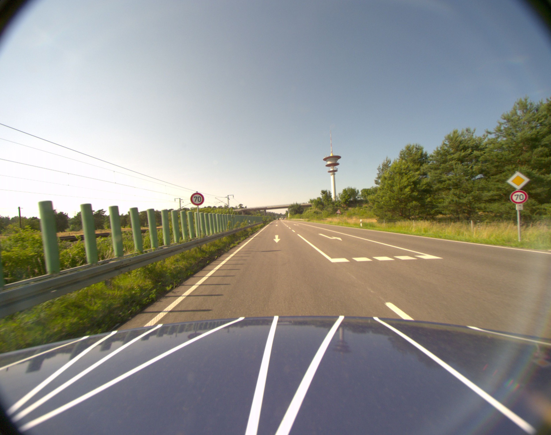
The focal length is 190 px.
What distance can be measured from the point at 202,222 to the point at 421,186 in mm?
25082

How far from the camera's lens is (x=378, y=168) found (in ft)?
118

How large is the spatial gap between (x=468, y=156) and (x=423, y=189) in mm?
5558

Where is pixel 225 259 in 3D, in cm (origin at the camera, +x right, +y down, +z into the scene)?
(-210, 165, 795)

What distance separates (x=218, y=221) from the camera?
12.4 m

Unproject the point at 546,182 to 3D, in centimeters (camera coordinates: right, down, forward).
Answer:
(2071, -287, 1483)

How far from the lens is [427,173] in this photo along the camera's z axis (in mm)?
25117

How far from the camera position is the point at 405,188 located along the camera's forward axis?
23493 millimetres

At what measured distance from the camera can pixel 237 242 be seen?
12.8 m

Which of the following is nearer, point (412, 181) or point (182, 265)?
point (182, 265)

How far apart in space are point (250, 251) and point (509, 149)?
83.6 ft

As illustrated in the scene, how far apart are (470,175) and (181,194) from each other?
27475 millimetres

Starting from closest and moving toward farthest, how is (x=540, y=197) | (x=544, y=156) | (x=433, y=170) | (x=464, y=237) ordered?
(x=464, y=237)
(x=540, y=197)
(x=544, y=156)
(x=433, y=170)

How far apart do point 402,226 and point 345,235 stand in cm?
812

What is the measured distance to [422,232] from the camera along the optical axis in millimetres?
15849

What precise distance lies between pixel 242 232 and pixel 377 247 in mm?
12148

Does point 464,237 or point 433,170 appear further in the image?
point 433,170

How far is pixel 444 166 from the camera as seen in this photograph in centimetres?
2229

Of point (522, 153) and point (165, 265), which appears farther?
point (522, 153)

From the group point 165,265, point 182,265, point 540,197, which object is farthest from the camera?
point 540,197

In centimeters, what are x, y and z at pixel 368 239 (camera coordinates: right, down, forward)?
(634, 134, 1342)

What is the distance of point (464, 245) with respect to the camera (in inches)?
375

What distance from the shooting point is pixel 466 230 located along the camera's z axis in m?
12.1
